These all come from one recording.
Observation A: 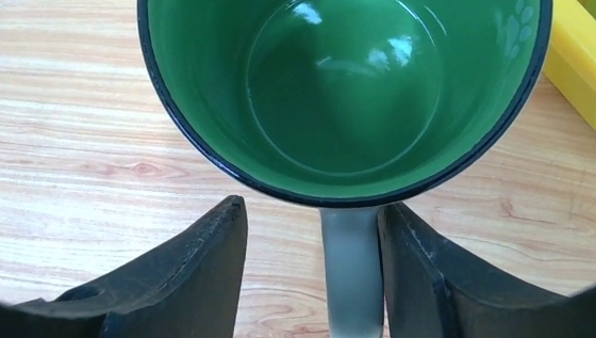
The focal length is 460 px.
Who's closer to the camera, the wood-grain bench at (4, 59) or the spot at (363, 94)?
the spot at (363, 94)
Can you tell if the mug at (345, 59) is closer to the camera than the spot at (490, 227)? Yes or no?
yes
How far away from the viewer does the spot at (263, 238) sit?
~8.7 inches
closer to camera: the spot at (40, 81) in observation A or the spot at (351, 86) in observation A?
the spot at (351, 86) in observation A
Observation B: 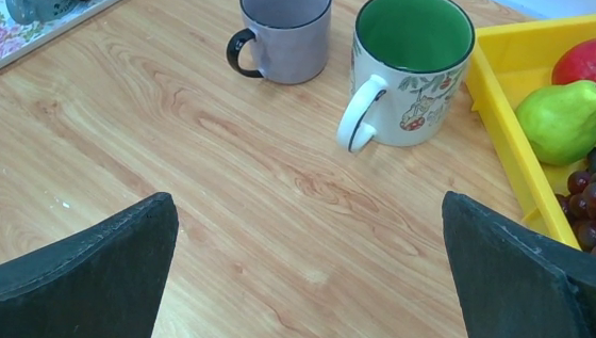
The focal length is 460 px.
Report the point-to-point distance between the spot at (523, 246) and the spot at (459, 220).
~1.5 inches
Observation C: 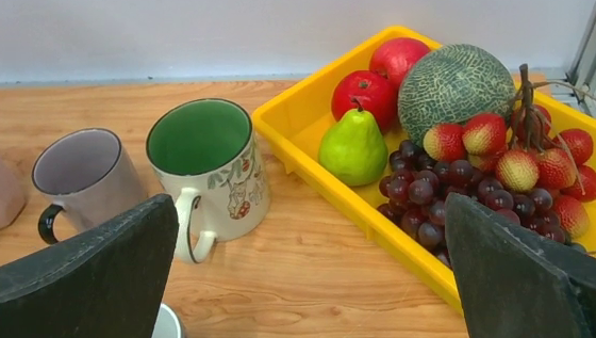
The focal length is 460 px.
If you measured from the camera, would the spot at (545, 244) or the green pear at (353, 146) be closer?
the spot at (545, 244)
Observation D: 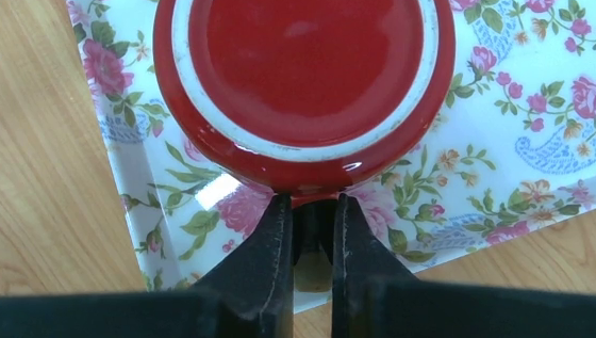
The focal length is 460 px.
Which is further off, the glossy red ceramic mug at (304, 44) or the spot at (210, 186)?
the spot at (210, 186)
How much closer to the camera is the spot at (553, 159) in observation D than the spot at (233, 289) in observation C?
9.6 inches
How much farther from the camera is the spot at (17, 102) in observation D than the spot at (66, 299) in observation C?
4.7 inches
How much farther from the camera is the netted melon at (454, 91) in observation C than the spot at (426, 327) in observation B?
2.4 inches
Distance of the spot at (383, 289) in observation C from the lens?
~16.8 inches
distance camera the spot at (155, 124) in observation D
~8.0 inches
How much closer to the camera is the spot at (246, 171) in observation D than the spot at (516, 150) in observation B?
10.1 inches
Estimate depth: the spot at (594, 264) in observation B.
~3.4 inches
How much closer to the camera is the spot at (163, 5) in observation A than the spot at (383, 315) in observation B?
10.1 inches
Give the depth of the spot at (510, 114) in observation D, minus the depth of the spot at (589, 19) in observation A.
2.2 inches
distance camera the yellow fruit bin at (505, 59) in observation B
~18.4 inches
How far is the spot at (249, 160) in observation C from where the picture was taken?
~16.8 inches
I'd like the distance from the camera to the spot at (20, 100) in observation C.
~27.1 inches
